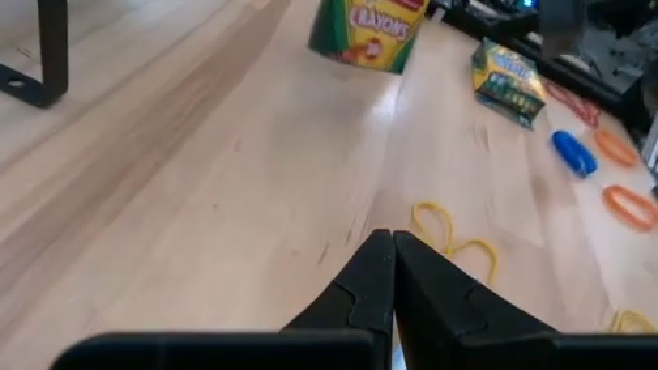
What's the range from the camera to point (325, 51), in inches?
11.1 inches
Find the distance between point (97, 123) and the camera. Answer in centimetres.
22.0 centimetres
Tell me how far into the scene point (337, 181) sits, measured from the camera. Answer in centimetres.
26.0 centimetres
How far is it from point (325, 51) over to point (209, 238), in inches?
5.9 inches
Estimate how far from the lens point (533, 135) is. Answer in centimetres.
41.9 centimetres
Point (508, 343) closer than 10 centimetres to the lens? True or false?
true
